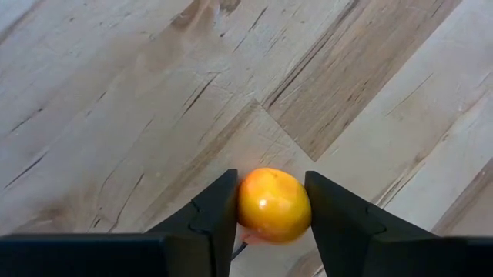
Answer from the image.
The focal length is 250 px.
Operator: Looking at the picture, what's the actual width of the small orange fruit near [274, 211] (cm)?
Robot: 2.6 cm.
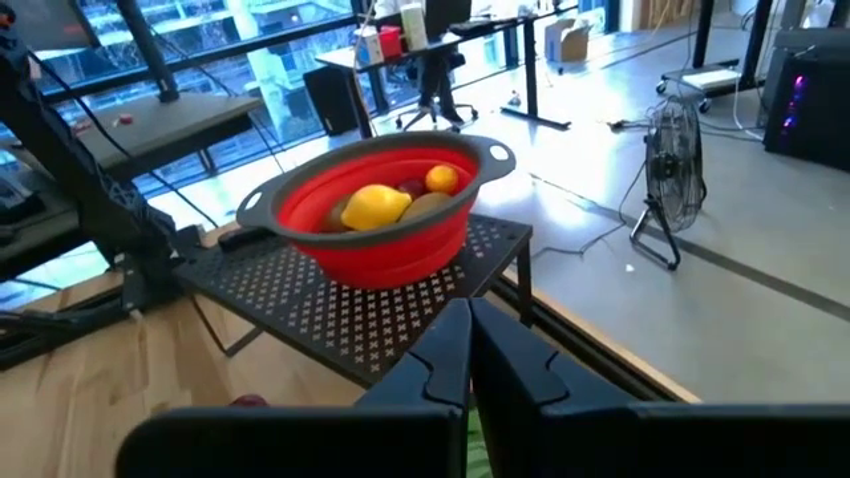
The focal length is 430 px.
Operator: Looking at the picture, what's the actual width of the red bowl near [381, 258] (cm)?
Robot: 17.7 cm.
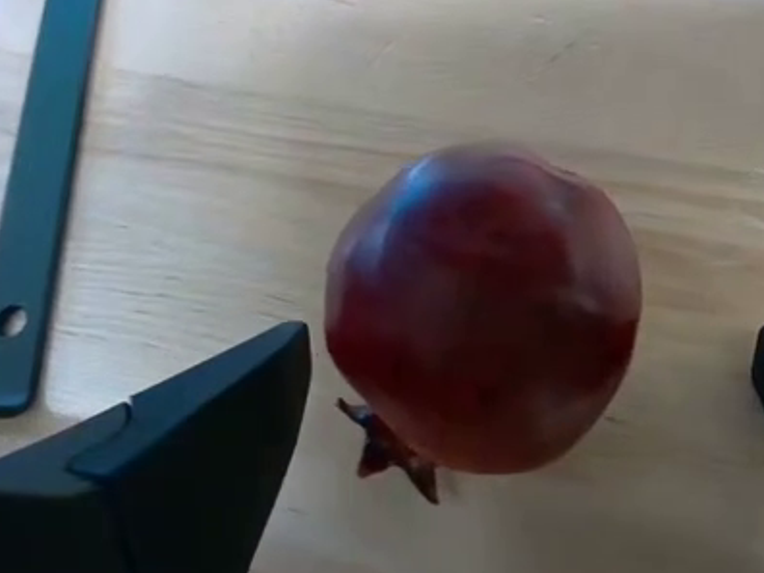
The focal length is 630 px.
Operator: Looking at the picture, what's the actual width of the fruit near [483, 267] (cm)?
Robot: 4.4 cm.
